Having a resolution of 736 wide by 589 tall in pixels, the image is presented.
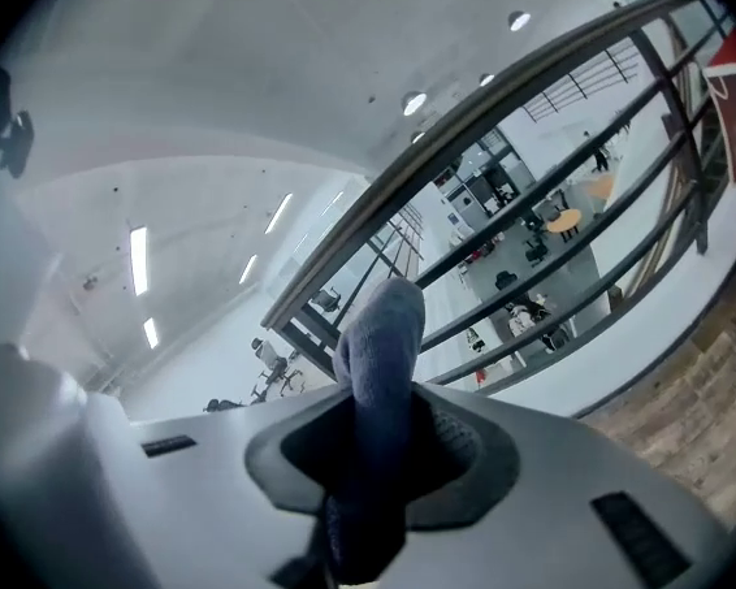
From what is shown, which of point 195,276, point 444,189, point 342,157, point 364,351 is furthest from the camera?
point 444,189

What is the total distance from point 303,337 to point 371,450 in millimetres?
735

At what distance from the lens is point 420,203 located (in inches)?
290.90

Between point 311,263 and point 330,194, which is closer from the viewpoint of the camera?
point 311,263

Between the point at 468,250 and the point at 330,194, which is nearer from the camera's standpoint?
the point at 468,250

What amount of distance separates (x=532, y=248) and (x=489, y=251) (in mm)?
2890

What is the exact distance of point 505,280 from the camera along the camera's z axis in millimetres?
3920

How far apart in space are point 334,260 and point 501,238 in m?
8.888

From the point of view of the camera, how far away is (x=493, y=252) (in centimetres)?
700.2

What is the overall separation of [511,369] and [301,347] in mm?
4459

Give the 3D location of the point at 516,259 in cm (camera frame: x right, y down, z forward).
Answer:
(502.1, -116.0, 556.1)

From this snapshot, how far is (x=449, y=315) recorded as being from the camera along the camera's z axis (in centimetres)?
154.4

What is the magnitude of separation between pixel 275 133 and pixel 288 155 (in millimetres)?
332

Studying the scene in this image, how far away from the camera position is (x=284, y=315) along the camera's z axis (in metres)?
0.694

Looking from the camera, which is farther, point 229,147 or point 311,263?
point 229,147

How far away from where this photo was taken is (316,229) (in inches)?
228.05

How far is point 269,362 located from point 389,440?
15.636ft

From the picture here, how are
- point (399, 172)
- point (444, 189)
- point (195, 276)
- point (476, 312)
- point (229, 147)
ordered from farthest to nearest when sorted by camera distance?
point (444, 189)
point (195, 276)
point (229, 147)
point (476, 312)
point (399, 172)

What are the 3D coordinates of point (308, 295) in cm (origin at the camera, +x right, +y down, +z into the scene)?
(-19.6, 0.5, 63.8)

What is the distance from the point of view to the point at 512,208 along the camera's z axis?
379 mm

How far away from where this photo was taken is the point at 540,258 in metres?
4.305

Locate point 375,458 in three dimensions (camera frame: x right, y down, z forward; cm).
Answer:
(0.3, 9.4, 9.4)

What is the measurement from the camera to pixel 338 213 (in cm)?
548.5
